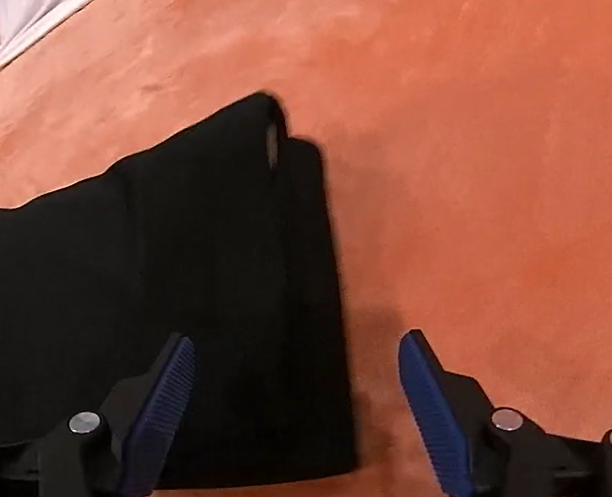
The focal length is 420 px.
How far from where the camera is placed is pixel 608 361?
5.06 inches

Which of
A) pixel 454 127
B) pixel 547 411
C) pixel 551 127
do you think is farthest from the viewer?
pixel 454 127

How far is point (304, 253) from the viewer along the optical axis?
193 mm

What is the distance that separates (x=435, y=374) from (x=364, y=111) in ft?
0.621

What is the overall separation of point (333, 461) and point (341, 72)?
0.784 feet

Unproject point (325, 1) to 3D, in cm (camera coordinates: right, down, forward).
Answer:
(1.9, -22.4, 33.7)

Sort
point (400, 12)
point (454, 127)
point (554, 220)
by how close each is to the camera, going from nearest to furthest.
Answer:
point (554, 220) < point (454, 127) < point (400, 12)

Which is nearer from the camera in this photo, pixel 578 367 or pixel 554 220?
pixel 578 367

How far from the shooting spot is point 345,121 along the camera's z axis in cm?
24.8

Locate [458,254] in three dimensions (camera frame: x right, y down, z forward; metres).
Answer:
(0.068, 0.003, 0.180)

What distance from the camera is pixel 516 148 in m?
0.193

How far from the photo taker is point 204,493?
0.539 ft

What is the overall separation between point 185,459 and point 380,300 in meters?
0.108

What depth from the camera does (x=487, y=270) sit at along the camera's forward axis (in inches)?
6.69

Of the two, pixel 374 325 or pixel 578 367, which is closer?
pixel 578 367

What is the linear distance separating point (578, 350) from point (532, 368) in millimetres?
20

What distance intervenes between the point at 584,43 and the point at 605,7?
6.0 centimetres

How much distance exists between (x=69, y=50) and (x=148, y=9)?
202 mm

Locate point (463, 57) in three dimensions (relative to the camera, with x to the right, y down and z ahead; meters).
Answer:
(0.103, -0.122, 0.239)

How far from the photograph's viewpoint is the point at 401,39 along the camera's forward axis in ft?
0.886

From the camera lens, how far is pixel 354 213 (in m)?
0.213

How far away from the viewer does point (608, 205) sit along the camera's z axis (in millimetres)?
158
